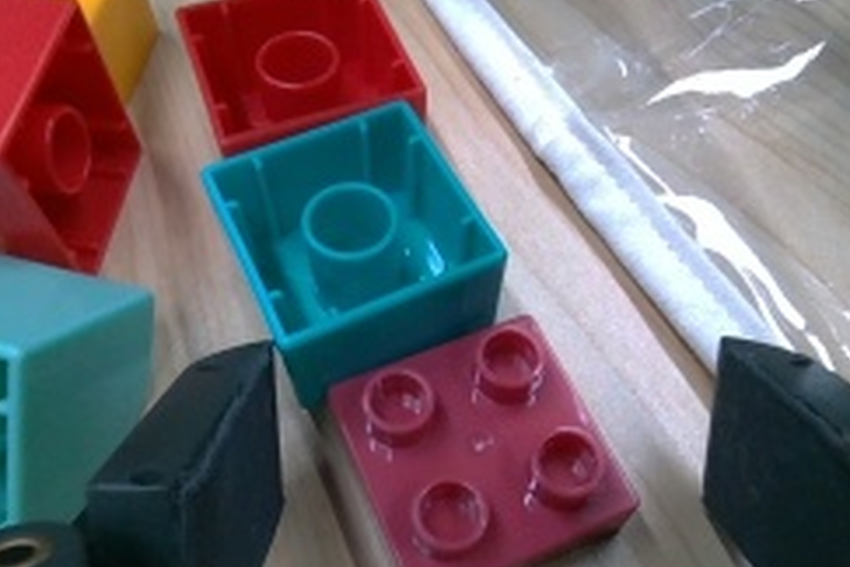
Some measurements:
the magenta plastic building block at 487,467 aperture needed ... 3.1 centimetres.
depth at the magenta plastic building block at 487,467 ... 9.7 centimetres.
